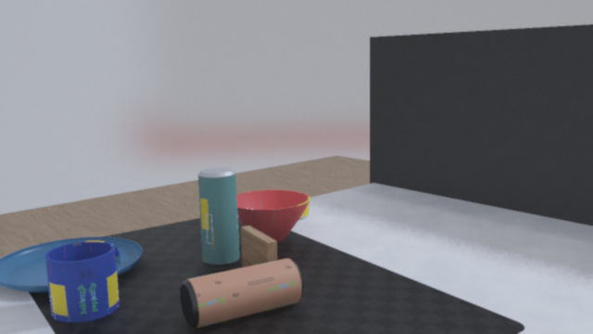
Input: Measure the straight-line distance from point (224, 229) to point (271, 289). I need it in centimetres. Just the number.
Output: 18.2
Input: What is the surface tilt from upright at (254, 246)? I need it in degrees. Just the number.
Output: 0
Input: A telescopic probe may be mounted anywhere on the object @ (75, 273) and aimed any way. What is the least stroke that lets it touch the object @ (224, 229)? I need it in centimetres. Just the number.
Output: 12.2
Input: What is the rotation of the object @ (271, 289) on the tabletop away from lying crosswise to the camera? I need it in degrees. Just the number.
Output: 29
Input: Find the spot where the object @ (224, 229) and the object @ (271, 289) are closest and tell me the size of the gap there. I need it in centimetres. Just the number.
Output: 12.7
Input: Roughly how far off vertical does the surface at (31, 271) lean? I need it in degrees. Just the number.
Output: 90
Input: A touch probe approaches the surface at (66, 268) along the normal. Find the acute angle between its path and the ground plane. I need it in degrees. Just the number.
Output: 0
